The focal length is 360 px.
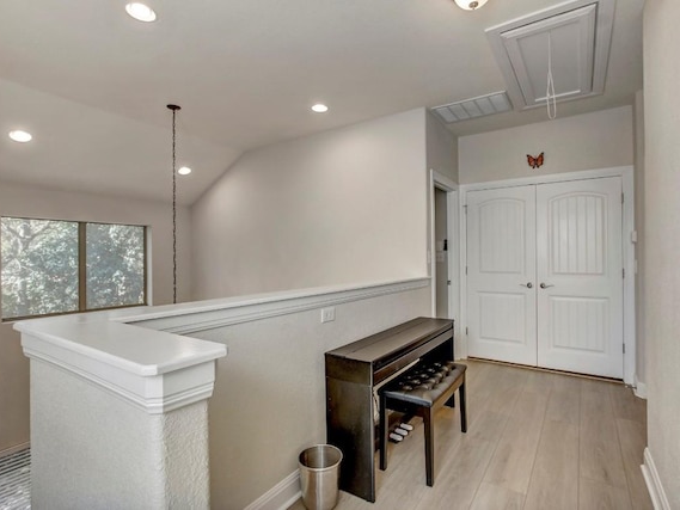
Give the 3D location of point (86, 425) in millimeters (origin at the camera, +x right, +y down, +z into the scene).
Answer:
(-692, 469, 1032)

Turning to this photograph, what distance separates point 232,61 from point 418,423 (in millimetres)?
3002

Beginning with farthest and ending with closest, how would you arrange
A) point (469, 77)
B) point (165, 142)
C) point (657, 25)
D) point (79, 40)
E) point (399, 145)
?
point (165, 142)
point (399, 145)
point (469, 77)
point (79, 40)
point (657, 25)

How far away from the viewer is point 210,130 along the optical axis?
159 inches

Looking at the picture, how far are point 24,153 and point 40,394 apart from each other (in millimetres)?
3417

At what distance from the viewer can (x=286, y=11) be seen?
2.06 metres

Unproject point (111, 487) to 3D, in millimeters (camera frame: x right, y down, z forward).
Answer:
(-576, 590, 950)

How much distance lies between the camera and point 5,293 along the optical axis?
4022mm

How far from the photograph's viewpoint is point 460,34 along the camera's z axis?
2262 mm

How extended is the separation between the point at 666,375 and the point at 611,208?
2.36 m

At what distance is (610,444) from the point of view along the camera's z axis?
7.61ft

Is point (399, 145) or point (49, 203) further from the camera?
point (49, 203)

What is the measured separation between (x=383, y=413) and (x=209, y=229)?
4.03m

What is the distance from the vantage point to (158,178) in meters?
4.74

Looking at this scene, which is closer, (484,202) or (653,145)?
(653,145)

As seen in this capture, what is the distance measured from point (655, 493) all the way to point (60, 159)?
5.35 metres

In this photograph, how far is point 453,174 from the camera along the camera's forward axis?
4.09 meters

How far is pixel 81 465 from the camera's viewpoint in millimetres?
1067

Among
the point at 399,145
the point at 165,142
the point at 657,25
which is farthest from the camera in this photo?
the point at 165,142

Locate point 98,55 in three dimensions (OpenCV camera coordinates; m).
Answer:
(-1.61, -1.34, 2.52)

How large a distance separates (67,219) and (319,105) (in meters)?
3.35

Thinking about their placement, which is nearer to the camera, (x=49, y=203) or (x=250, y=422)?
(x=250, y=422)

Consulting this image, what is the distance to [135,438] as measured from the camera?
0.86 meters
